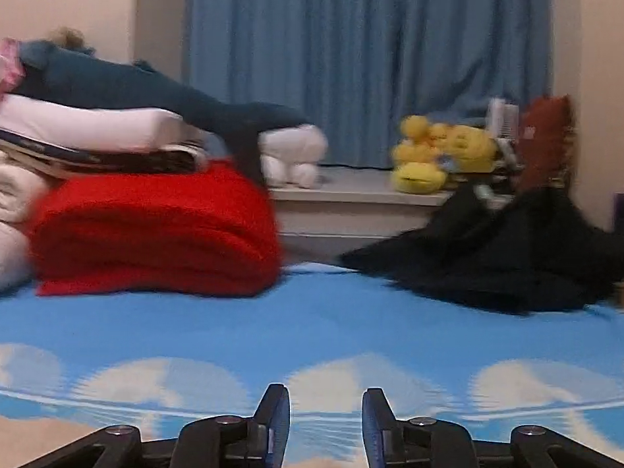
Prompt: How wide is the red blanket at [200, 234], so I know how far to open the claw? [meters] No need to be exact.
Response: approx. 0.25 m

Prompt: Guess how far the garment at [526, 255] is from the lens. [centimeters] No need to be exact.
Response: approx. 100 cm

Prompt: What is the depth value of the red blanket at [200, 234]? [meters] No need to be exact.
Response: approx. 0.96 m

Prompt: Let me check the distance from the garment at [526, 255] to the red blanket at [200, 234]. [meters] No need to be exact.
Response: approx. 0.69 m

